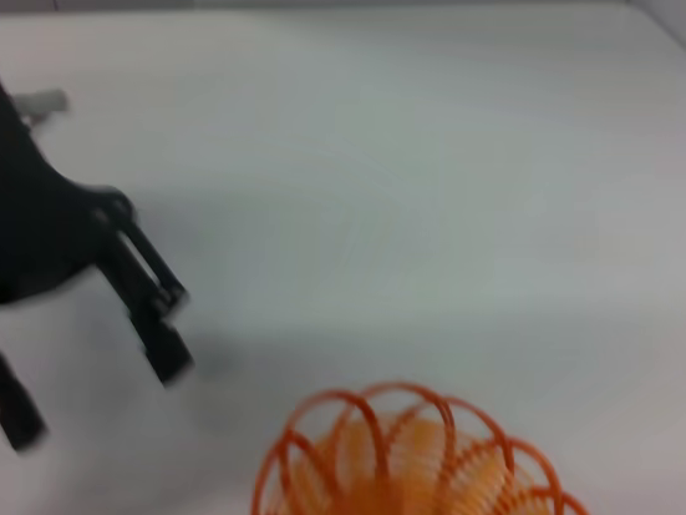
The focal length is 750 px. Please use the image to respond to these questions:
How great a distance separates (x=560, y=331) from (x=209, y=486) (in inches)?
7.39

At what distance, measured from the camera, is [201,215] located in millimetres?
436

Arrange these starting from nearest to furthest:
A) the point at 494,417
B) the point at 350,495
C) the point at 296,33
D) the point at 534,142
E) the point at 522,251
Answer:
the point at 350,495 → the point at 494,417 → the point at 522,251 → the point at 534,142 → the point at 296,33

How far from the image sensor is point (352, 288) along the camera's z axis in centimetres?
39.6

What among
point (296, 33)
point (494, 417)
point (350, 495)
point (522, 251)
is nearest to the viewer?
point (350, 495)

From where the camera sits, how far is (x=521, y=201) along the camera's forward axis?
459 mm

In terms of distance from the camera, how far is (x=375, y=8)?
652 mm

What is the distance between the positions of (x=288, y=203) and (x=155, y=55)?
20.4 cm

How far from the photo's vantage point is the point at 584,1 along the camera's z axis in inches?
27.08

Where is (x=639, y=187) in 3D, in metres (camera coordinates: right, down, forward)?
(0.184, -0.043, 0.474)

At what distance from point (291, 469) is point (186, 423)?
0.247 ft

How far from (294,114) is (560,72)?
0.697 ft

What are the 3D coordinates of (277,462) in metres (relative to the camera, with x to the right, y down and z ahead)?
(-0.024, 0.075, 0.277)

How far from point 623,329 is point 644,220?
0.097 meters

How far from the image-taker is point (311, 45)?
59.7cm

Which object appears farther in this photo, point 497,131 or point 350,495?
point 497,131

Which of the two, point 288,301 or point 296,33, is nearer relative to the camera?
point 288,301

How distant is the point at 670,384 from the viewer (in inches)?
14.03

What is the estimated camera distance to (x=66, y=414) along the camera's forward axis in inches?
13.01

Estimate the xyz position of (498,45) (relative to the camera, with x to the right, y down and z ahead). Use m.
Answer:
(0.125, -0.170, 0.611)

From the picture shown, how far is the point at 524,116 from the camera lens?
0.531 meters

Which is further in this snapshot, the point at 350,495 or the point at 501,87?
the point at 501,87

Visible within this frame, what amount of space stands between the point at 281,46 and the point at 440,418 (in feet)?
1.253
